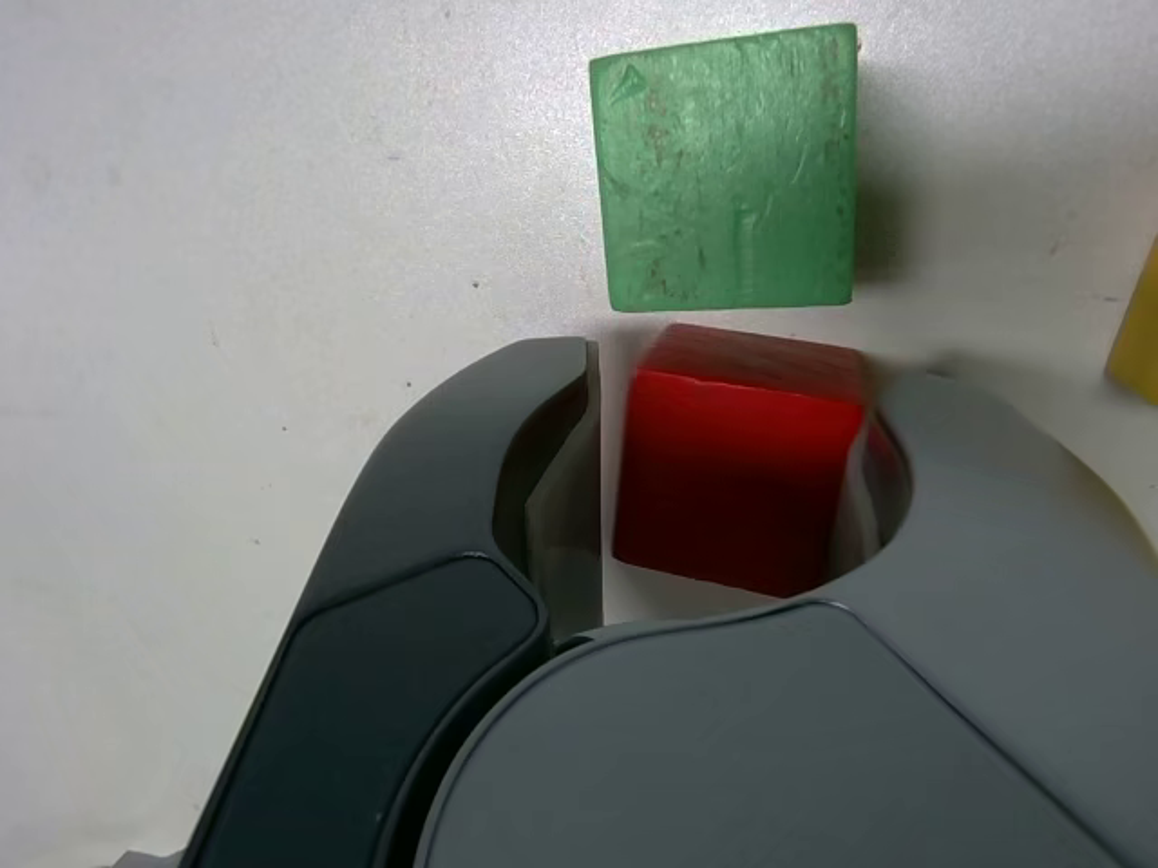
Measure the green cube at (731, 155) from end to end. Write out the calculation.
Physical size ≈ 3.8 cm
Endpoints: (722, 41), (743, 306)
Size in the image = √((743 - 722)² + (306 - 41)²) = 266 px
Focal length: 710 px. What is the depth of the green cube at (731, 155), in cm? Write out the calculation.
Depth = focal length · physical size / size in the image = 710 · 3.8 / 266 = 10.1 cm
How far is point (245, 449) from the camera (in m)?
0.20
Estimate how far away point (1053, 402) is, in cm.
13.6
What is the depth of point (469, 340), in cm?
16.9
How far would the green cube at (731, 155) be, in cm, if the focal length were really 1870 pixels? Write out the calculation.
Depth = focal length · physical size / size in the image = 1870 · 3.8 / 266 = 26.7 cm
